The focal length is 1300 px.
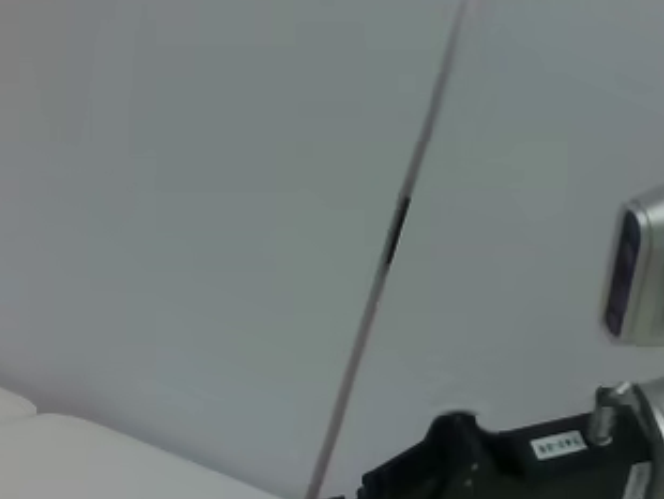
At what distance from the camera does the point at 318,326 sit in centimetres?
81.8

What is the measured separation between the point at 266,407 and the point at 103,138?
208mm

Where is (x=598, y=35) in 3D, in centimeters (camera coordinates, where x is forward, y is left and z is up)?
(76.7, -15.4, 12.5)

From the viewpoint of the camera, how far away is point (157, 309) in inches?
33.40

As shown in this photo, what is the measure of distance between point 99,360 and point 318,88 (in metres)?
0.232

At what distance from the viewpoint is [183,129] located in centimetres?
84.0

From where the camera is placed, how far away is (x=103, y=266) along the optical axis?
0.859 metres

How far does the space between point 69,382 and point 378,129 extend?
0.881ft

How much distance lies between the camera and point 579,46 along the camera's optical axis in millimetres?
770

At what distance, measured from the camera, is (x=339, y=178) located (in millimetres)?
812

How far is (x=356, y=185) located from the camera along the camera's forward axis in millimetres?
809

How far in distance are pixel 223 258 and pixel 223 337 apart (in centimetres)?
5.1

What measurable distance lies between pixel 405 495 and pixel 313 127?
304 millimetres

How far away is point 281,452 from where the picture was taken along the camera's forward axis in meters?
0.823

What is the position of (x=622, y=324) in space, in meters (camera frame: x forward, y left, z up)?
(0.623, -0.137, -0.035)

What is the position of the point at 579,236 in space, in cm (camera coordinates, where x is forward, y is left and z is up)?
(77.2, -14.5, 0.8)

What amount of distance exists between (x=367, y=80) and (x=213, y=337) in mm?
192

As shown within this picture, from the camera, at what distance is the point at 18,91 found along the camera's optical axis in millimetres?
873
